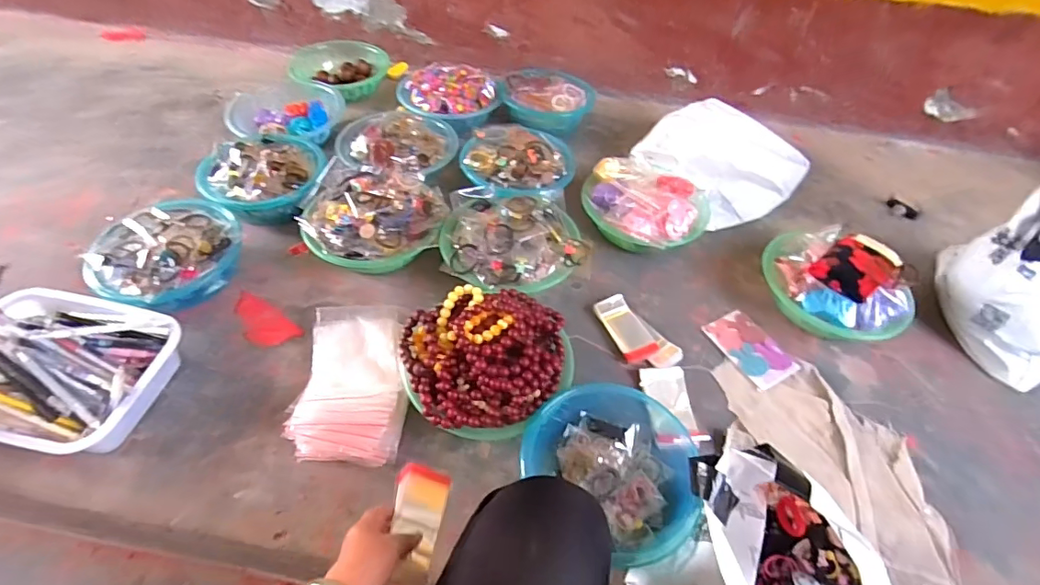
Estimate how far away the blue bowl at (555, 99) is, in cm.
123.1
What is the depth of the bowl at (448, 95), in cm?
119.2
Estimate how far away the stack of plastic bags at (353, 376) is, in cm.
74.6
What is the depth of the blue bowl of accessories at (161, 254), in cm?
85.1
